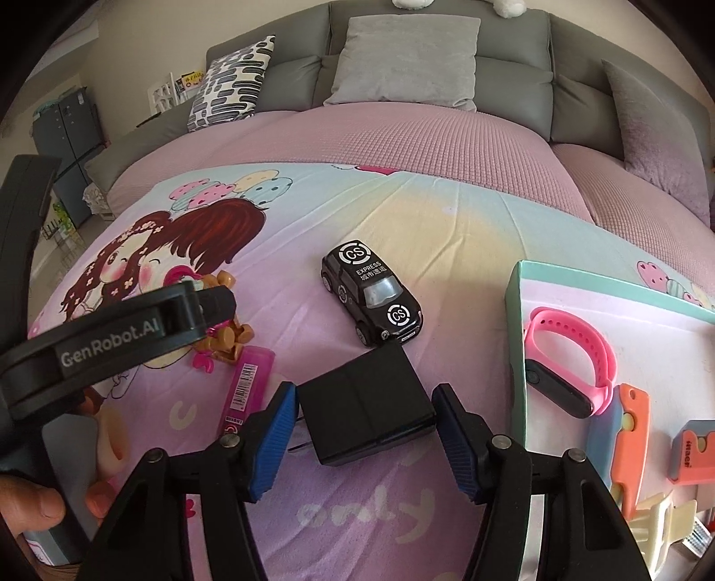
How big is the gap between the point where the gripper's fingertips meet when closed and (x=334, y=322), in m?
0.047

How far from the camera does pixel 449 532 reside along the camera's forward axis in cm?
8.7

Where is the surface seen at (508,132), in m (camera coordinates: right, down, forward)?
(0.302, -0.381, 0.416)

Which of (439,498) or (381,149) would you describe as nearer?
(439,498)

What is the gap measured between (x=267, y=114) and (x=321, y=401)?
1.015 m

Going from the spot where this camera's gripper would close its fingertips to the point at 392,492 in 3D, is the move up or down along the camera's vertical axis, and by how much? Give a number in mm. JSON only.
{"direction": "down", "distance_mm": 41}

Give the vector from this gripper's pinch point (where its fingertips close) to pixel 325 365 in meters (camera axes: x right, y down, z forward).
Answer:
(-0.020, -0.010, 0.013)

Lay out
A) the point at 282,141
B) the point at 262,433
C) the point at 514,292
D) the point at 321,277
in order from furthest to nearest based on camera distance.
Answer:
the point at 282,141
the point at 321,277
the point at 514,292
the point at 262,433

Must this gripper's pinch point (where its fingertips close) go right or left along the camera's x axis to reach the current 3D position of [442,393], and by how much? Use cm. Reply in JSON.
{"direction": "right", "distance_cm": 2.9}

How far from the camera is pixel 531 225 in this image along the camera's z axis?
0.199 meters

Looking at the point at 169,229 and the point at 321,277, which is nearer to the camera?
the point at 321,277

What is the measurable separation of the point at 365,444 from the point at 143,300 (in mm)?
92

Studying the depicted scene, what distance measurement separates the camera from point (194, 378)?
14.3cm

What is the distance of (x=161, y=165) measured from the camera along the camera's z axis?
576 millimetres

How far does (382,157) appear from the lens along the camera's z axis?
323 millimetres

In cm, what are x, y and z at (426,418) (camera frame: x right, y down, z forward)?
(2.4, 3.9, 9.7)

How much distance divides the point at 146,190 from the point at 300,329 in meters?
0.813

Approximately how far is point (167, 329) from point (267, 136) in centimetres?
55.0

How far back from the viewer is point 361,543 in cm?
8.8

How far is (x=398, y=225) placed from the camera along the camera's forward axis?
20.4cm

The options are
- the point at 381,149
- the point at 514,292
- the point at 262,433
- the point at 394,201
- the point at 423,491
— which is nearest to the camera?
the point at 262,433

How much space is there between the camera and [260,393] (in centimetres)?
12.8

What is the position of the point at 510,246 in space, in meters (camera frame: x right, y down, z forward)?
(0.112, -0.053, 0.183)

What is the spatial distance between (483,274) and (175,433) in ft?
0.708

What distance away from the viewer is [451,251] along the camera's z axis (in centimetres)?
18.3

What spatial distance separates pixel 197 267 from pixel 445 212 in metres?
0.214

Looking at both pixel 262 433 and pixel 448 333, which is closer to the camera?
pixel 262 433
